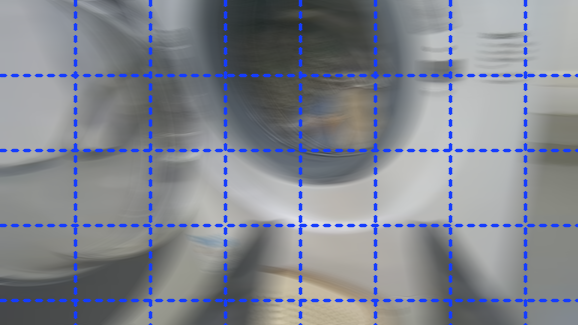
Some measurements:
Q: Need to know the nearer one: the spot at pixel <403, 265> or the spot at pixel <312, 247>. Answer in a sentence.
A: I'd say the spot at pixel <403, 265>.
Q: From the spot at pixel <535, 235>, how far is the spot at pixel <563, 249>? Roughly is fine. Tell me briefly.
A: approx 0.05 meters
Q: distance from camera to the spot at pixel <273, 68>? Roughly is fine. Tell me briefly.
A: Close to 0.63 meters.
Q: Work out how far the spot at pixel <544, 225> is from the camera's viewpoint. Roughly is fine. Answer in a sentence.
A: It's about 0.68 meters away.
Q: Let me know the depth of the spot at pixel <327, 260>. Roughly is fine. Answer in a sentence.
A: It's about 0.54 meters away.
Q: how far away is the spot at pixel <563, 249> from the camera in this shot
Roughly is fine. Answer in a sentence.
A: The camera is 0.62 meters from the spot at pixel <563, 249>.
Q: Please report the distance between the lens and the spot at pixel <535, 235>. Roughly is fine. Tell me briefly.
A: Roughly 0.66 meters from the viewpoint.
